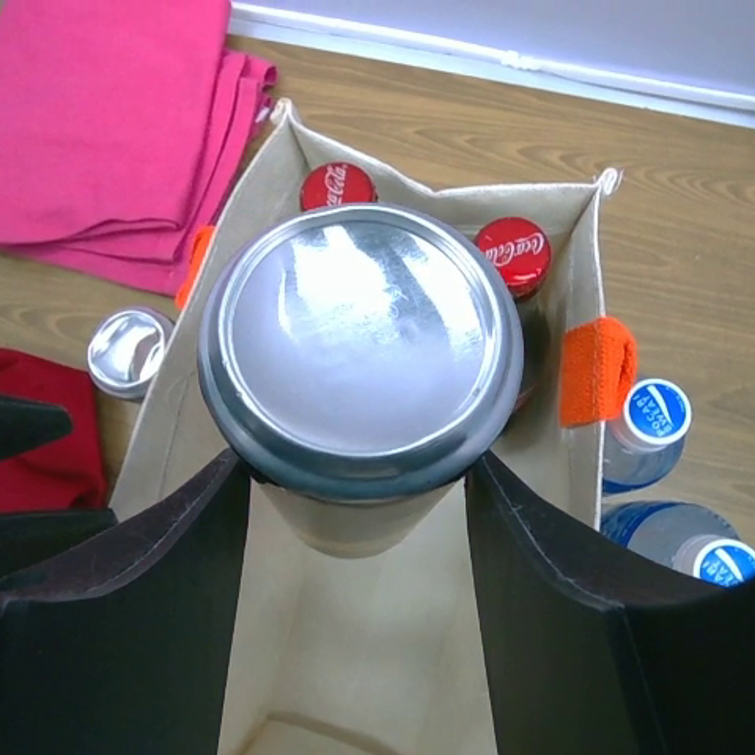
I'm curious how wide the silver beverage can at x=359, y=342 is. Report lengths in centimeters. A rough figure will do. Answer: 6 cm
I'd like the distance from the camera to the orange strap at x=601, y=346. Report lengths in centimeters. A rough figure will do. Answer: 22 cm
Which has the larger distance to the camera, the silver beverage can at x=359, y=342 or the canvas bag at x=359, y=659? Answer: the canvas bag
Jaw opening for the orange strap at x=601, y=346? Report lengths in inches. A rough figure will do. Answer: 1 in
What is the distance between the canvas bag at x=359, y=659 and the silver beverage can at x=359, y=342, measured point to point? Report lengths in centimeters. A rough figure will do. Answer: 40 cm
